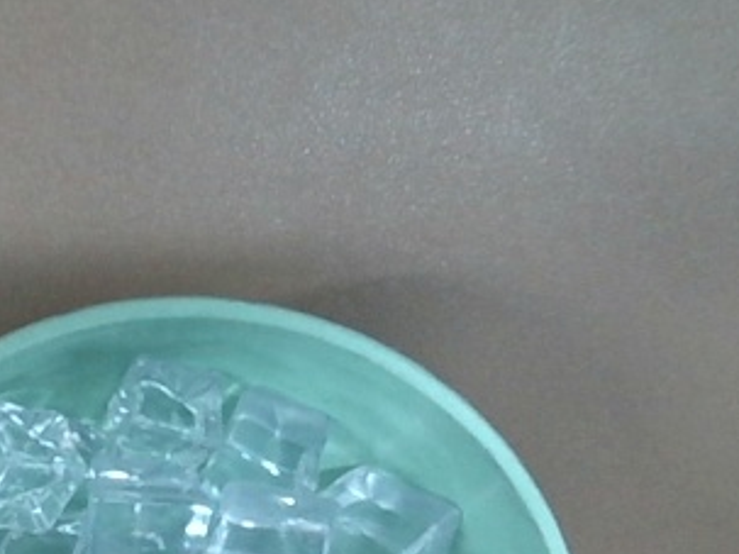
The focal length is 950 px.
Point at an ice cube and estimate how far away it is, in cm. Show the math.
Location: (274, 438)
Opposite edges: (224, 434), (319, 456)
Size in pixels = √((319 - 224)² + (456 - 434)²) = 98 px
Real size ≈ 1.9 cm
Depth = focal length · real size / size in pixels = 950 · 1.9 / 98 = 18.4 cm
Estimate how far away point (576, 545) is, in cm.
20.9
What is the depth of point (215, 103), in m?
0.19
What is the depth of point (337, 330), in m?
0.14
